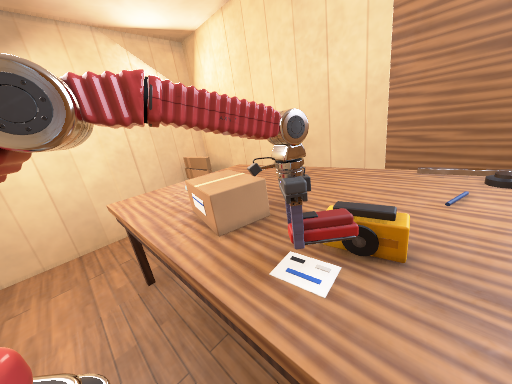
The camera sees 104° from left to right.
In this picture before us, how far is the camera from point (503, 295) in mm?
410

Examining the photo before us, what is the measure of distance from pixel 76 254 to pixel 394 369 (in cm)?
311.6

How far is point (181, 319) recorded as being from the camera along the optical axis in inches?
53.13

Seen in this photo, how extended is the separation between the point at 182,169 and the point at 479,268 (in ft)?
10.485

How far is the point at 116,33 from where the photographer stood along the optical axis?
7.789 feet

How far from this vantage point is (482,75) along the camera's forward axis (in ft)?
3.743

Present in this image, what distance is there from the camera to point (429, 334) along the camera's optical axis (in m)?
0.362

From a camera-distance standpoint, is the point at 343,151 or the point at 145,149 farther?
the point at 145,149

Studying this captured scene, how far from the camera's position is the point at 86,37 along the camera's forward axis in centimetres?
219.6

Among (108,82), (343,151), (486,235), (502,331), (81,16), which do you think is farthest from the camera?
(81,16)

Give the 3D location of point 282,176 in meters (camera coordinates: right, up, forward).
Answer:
(0.060, 0.035, 0.457)

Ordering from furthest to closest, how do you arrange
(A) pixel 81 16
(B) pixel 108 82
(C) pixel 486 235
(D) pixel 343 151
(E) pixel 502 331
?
(A) pixel 81 16
(D) pixel 343 151
(C) pixel 486 235
(E) pixel 502 331
(B) pixel 108 82

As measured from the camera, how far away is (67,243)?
7.487 ft

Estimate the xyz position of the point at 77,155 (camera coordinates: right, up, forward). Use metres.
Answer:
(-2.006, 0.410, 2.255)

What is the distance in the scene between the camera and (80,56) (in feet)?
7.151

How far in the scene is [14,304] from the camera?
1739 mm

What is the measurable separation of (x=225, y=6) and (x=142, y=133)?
70.36 inches

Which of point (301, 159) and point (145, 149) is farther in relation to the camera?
point (145, 149)

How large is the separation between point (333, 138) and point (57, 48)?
2.916m

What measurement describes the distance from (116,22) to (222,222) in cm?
281.6

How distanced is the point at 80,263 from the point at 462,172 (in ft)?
11.055

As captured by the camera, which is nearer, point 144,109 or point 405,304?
point 144,109

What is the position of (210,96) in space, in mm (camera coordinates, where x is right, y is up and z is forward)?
(-76, 160, 336)
